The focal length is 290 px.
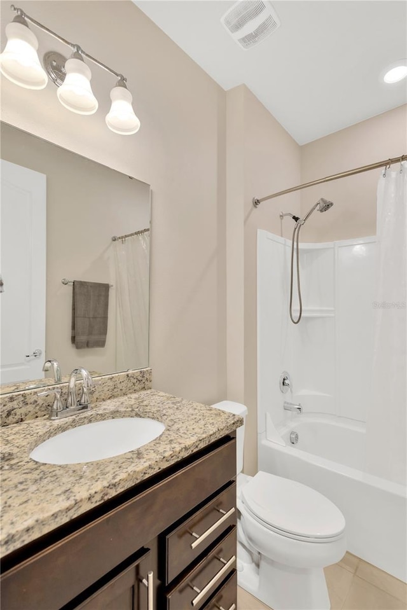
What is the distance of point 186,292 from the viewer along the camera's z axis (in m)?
1.58

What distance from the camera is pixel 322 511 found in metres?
1.26

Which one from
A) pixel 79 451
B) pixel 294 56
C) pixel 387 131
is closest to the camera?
pixel 79 451

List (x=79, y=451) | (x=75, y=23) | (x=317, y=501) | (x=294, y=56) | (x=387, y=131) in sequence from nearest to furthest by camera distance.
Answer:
1. (x=79, y=451)
2. (x=75, y=23)
3. (x=317, y=501)
4. (x=294, y=56)
5. (x=387, y=131)

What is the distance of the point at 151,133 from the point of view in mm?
1397

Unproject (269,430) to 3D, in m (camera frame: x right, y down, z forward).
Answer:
(0.44, 0.84, 1.91)

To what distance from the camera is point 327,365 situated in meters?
2.41

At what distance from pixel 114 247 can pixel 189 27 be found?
124 cm

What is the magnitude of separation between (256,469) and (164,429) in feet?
4.25

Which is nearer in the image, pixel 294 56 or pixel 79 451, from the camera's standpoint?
pixel 79 451

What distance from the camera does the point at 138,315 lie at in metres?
1.33

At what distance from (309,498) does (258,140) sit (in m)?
2.17

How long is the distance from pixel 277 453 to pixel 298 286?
119 cm

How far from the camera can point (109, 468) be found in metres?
0.63

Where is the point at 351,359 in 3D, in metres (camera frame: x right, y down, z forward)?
(1.19, 0.44, 2.29)

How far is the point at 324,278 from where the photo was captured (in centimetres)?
247

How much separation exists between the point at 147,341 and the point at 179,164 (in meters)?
0.96

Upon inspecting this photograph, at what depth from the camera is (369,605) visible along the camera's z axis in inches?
50.9

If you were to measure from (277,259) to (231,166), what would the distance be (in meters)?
0.74

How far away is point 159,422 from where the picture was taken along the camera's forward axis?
37.7 inches

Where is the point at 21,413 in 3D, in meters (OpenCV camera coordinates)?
(-0.58, 0.34, 0.90)

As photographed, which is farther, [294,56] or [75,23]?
[294,56]

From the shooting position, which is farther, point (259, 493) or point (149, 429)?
point (259, 493)
